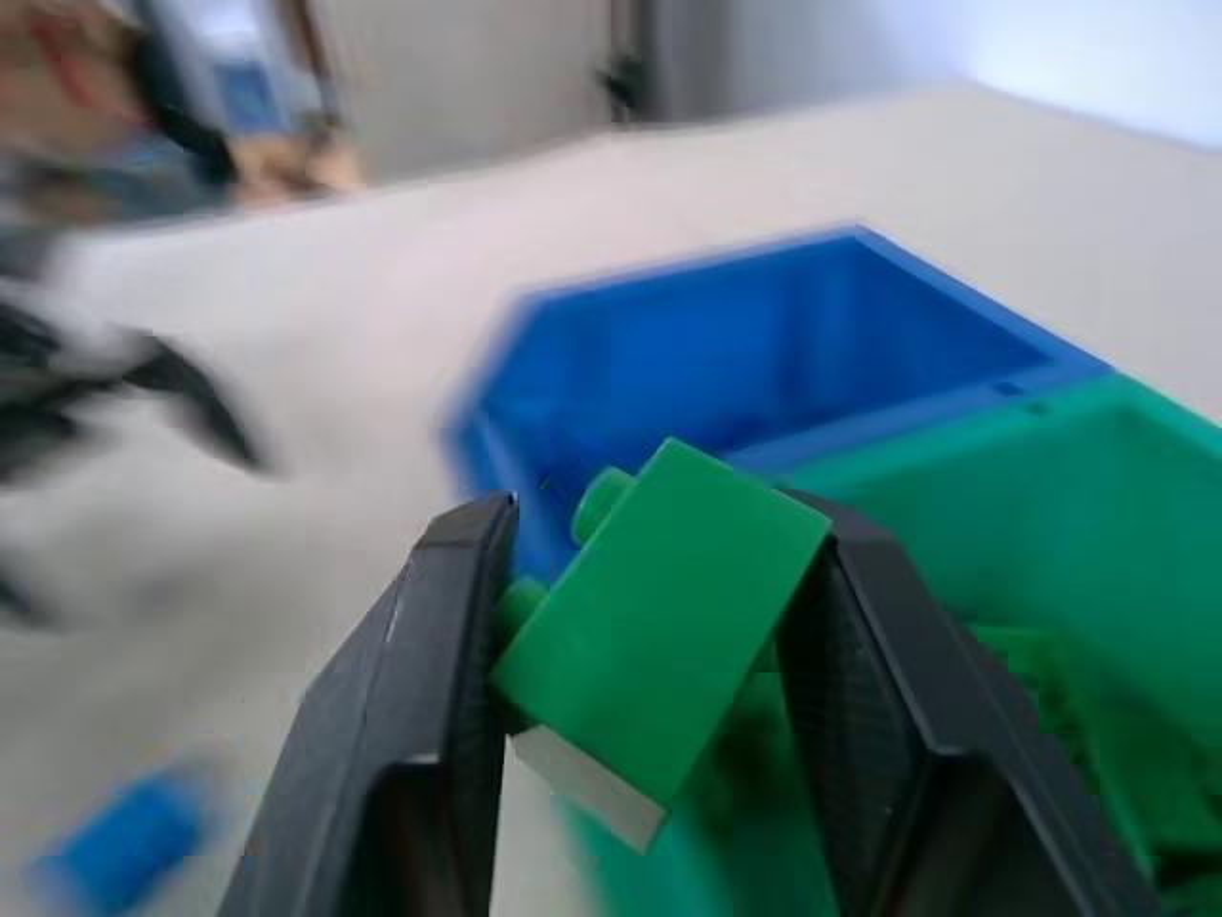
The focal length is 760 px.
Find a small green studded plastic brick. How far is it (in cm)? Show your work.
Position in the image: (657, 616)
Opposite edges: (556, 583), (740, 688)
Apparent span = sqrt((740 - 556)^2 + (688 - 583)^2) = 212 px
Physical span ≈ 2.0 cm
Depth = focal length * physical span / apparent span = 760 * 2.0 / 212 = 7.2 cm
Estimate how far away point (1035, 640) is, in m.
0.199
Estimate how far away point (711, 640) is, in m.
0.072
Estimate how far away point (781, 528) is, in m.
0.077
